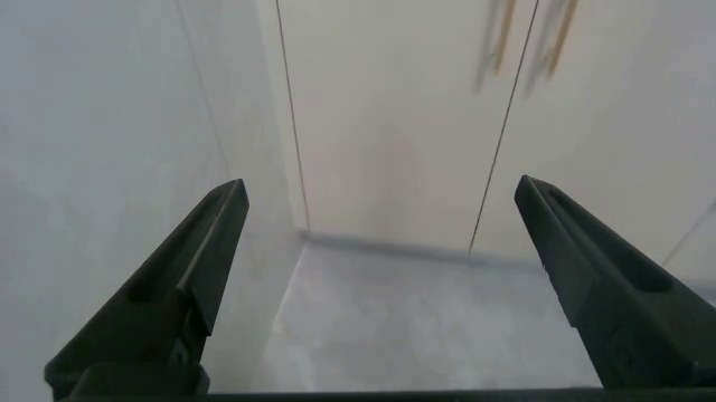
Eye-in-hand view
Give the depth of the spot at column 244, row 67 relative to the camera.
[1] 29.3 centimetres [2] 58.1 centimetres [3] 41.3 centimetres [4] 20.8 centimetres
[2] 58.1 centimetres
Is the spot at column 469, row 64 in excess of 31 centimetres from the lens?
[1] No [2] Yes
[2] Yes
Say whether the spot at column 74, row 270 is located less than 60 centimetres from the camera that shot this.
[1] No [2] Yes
[2] Yes
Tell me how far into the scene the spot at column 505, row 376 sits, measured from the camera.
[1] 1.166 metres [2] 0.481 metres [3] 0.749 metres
[3] 0.749 metres
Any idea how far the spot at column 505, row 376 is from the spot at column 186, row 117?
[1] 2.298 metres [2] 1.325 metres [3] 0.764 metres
[3] 0.764 metres
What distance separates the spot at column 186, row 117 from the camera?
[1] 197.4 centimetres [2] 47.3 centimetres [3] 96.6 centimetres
[2] 47.3 centimetres
